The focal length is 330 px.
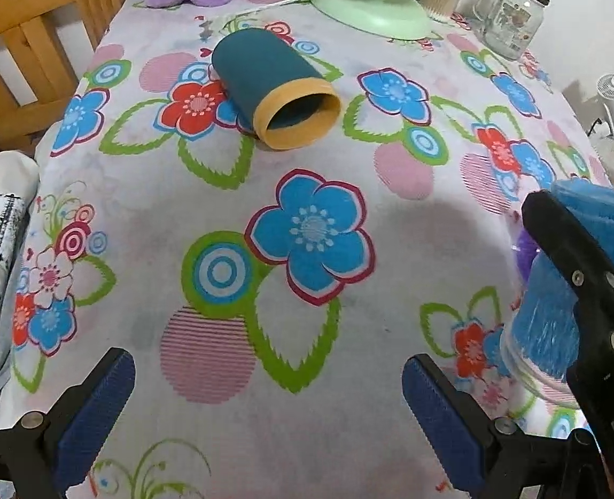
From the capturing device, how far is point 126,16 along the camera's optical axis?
30.4 cm

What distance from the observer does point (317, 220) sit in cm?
22.3

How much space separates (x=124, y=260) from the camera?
0.626ft

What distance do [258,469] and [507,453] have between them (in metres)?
0.147

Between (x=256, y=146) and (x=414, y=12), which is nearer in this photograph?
(x=256, y=146)

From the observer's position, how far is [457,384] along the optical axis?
7.62 inches

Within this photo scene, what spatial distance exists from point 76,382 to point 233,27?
376mm

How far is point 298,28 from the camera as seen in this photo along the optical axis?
320 millimetres

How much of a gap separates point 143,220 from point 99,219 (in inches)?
1.40

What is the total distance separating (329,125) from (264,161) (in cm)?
5.9

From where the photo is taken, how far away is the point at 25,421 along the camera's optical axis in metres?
0.053

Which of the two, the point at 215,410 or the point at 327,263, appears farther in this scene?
the point at 327,263

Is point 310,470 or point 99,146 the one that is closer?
point 310,470

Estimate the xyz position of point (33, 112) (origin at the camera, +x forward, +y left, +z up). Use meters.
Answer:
(0.453, 0.545, 0.291)

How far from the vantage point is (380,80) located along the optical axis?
0.297 metres

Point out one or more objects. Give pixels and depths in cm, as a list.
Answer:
- flowered tabletop (317, 446): 16.8 cm

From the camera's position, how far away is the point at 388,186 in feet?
0.798

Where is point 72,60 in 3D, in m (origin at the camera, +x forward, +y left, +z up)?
(0.411, 0.412, 0.355)
